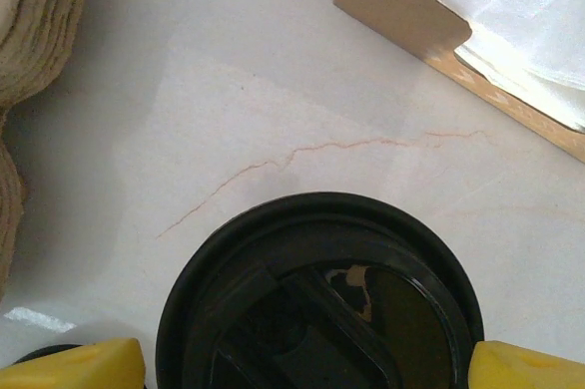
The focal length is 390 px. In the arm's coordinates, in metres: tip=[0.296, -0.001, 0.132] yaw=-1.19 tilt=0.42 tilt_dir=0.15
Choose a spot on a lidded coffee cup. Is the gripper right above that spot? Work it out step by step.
Lidded coffee cup: at (318, 347)
Spot straight below the gripper: (307, 357)
Gap right in the picture ≈ 0.001 m
Gap up in the picture ≈ 0.004 m
Picture right, in the arm's axes = (cos(yaw), sin(yaw)) = (cos(-1.19), sin(-1.19)) = (0.372, -0.928)
Picture up, in the arm's axes = (-sin(yaw), cos(yaw)) = (0.928, 0.372)
Move = gap right · picture right + gap up · picture up = 0.001 · (0.372, -0.928) + 0.004 · (0.928, 0.372) = (0.004, 0.001) m
Target = tip + move = (0.296, -0.001) + (0.004, 0.001) = (0.300, 0.000) m
Distance to move = √(0.004² + 0.001²) = 0.004 m
Lined up (within 0.02 m)? 0.004 < 0.02, so yes
